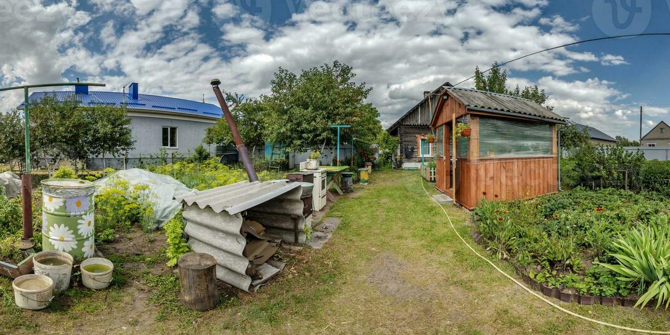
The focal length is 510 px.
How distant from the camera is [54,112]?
1955cm

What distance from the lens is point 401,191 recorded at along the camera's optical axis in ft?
51.5

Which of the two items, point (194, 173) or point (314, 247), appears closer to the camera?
point (314, 247)

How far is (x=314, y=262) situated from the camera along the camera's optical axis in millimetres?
8727

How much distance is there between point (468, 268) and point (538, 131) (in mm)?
7850

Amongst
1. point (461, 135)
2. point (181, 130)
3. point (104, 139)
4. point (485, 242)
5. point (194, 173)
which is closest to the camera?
point (485, 242)

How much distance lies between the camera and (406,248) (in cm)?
947

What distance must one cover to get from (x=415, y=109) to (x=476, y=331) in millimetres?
30236

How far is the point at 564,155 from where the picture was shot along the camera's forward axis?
25.8 m

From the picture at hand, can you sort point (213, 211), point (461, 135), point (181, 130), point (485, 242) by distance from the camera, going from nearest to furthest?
point (213, 211) → point (485, 242) → point (461, 135) → point (181, 130)

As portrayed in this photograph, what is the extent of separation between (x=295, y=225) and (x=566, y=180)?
9.39m

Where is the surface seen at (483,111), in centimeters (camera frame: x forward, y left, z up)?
(1222, -366, 136)

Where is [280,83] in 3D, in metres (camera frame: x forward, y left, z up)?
(26.64, 2.66, 4.32)

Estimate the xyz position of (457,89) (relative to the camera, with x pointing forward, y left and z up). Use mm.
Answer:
(13409, -3312, 2073)

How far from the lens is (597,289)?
6389 millimetres

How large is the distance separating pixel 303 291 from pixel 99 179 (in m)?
7.79

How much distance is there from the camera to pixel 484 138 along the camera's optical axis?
12.4 m

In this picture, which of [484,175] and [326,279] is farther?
[484,175]

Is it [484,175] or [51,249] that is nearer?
[51,249]

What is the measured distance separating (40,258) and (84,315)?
1.36 metres

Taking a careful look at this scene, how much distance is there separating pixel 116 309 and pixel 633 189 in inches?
486

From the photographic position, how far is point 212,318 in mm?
6737

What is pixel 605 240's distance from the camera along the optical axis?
7.35 meters
